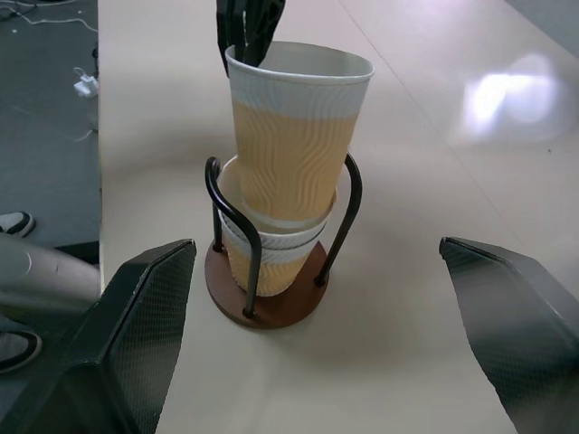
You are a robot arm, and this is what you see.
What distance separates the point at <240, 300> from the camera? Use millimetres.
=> 282 millimetres, roughly.
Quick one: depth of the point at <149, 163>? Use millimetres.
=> Around 364 millimetres.
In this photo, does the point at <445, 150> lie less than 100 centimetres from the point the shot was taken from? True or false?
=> true
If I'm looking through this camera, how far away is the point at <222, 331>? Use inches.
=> Its depth is about 10.8 inches.
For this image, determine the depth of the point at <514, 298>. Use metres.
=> Around 0.072 metres.
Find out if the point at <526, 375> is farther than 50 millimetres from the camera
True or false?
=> true
